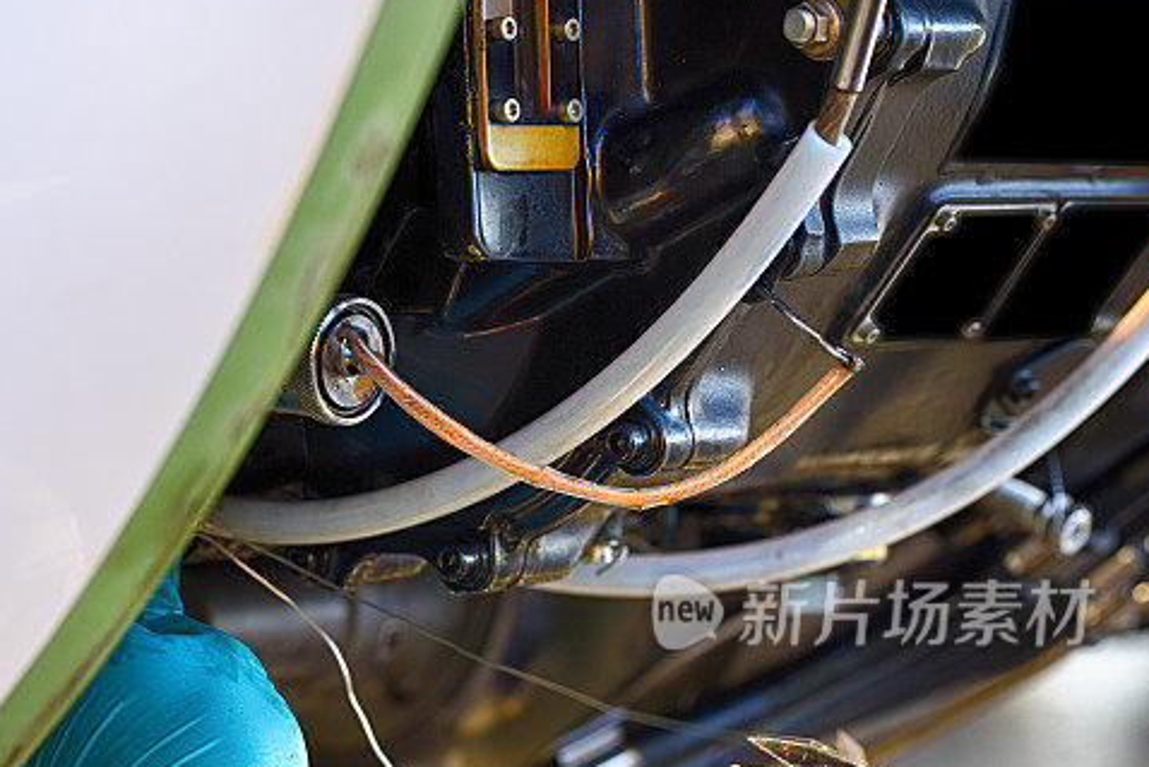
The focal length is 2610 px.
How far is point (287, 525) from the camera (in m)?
1.06
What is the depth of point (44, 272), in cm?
78.4
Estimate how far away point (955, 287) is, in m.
1.12
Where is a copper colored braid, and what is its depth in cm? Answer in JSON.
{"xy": [580, 484], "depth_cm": 95.1}
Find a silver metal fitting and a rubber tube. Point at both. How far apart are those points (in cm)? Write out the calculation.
Silver metal fitting: pixel (340, 366), depth ~ 95.3 cm
Rubber tube: pixel (585, 400), depth ~ 98.0 cm
Offset in the image plane ~ 9.4 cm
Depth offset = 98.0 - 95.3 = 2.7 cm
Distance = sqrt(offset in the image plane**2 + depth offset**2) = sqrt(9.4**2 + 2.7**2) = 9.8 cm
